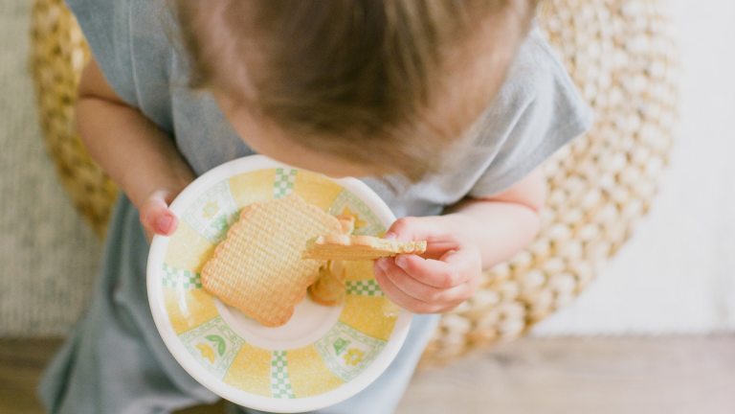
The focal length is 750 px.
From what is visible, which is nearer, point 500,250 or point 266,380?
point 266,380

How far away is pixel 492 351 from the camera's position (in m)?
1.07

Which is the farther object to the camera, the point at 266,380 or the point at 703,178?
the point at 703,178

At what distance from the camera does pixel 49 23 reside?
896 mm

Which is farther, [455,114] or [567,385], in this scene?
[567,385]

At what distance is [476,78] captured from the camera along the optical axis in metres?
0.40

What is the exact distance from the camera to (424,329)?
76cm

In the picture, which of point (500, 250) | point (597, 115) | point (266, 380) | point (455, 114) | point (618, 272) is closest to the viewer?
point (455, 114)

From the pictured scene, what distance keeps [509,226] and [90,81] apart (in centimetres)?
43

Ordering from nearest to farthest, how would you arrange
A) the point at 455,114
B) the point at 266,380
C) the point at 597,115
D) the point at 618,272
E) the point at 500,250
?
the point at 455,114 → the point at 266,380 → the point at 500,250 → the point at 597,115 → the point at 618,272

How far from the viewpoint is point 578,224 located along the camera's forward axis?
88cm

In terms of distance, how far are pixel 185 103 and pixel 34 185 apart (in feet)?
1.71

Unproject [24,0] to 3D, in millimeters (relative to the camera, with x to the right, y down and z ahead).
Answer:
(-511, -307, 1120)

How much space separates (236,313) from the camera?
63 centimetres

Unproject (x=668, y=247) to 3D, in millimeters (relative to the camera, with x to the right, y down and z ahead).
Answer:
(458, 62, 1144)

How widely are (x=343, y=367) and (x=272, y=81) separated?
0.94ft

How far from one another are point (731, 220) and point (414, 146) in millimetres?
922

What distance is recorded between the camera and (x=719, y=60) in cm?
122

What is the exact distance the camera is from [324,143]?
42cm

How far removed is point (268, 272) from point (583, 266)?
43cm

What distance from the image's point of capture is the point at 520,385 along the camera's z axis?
3.49 ft

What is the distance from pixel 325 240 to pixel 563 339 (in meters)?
0.66

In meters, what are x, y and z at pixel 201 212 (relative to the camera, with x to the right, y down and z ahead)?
(-0.14, 0.00, 0.62)
